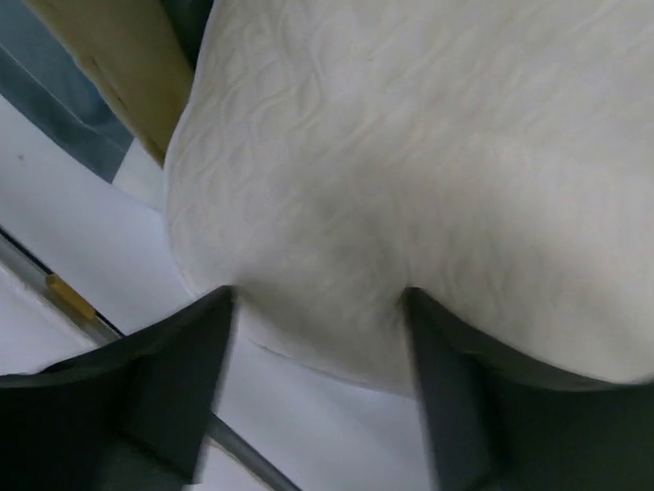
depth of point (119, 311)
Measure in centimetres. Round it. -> 27 cm
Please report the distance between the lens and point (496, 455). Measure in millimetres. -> 65 mm
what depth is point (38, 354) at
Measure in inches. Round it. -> 11 in
